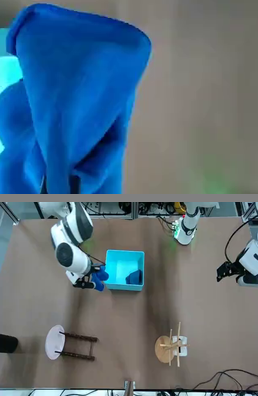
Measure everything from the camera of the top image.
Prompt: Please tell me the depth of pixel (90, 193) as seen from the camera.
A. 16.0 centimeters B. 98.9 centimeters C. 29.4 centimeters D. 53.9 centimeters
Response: A.

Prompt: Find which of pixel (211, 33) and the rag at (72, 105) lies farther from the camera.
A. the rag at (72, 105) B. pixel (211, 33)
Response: B.

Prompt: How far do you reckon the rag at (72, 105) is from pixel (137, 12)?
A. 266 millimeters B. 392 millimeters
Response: A.

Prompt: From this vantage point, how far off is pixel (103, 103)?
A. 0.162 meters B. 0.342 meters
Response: A.

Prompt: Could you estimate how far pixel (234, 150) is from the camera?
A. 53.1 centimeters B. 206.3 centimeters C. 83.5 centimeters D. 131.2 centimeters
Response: A.

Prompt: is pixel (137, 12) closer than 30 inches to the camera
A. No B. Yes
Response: B.

